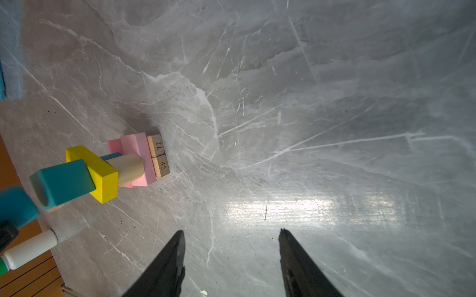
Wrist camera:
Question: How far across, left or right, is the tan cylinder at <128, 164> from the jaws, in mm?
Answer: left: 111

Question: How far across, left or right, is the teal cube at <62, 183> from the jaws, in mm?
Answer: left: 142

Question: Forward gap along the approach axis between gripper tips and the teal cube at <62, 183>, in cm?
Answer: 5

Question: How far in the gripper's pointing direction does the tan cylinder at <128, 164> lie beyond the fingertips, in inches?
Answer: 4

